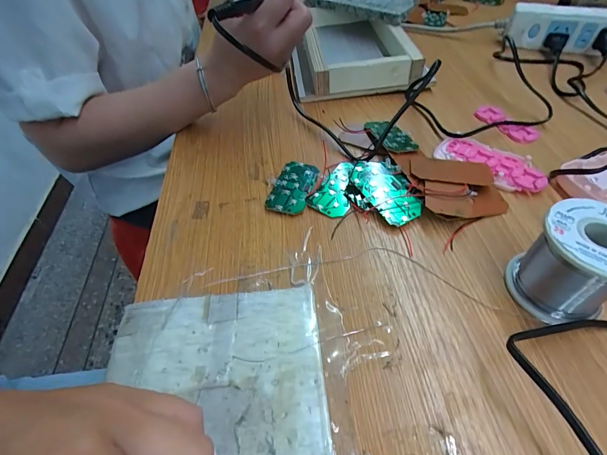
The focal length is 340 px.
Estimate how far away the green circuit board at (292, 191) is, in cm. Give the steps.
Opposite edges: (304, 163), (280, 213)
True size ≈ 5.5 cm
Apparent size = √((304 − 280)² + (213 − 163)²) = 55 px
Distance = focal length × true size ÷ apparent size = 340 × 5.5 ÷ 55 = 34.0 cm
